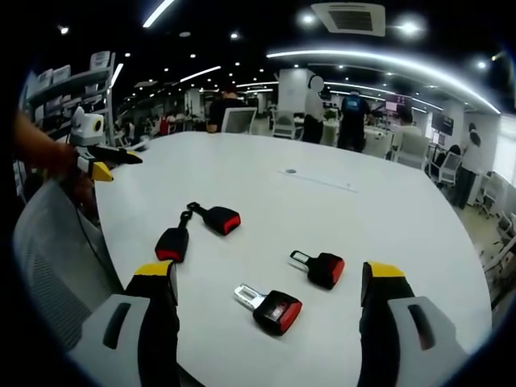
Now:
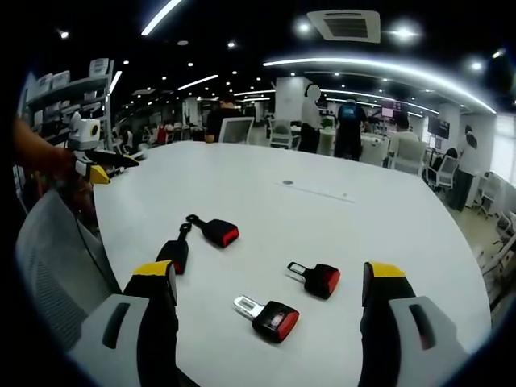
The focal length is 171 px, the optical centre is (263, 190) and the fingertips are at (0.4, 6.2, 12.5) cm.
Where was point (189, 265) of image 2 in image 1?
[189, 253]
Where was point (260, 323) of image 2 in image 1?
[261, 313]
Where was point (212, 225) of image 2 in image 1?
[213, 212]
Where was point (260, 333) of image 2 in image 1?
[261, 324]
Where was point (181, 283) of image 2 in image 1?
[180, 272]
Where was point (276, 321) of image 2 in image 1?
[278, 312]
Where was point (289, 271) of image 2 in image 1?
[291, 259]
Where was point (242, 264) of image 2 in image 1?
[243, 251]
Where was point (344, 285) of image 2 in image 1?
[349, 274]
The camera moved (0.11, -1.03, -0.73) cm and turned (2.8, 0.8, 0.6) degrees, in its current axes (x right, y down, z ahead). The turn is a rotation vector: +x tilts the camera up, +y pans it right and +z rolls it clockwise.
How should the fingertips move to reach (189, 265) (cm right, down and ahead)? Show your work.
Match in image 1: (189, 253)
Lens distortion: too large to triangulate
Estimated depth ≈ 27.0 cm
Right of the camera ≈ -13.5 cm
Down from the camera ≈ 13.8 cm
From the fingertips = (right, down, depth) − fingertips = (-13.5, 13.8, 27.0) − (0.4, 6.2, 12.5) = (-13.9, 7.6, 14.5) cm
Between the fingers? no
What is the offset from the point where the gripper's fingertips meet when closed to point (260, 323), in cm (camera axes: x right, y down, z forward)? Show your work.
Match in image 1: (261, 313)
Lens distortion: too large to triangulate
Estimated depth ≈ 15.8 cm
Right of the camera ≈ -0.3 cm
Down from the camera ≈ 15.8 cm
From the fingertips = (right, down, depth) − fingertips = (-0.3, 15.8, 15.8) − (0.4, 6.2, 12.5) = (-0.7, 9.6, 3.3) cm
Between the fingers? no
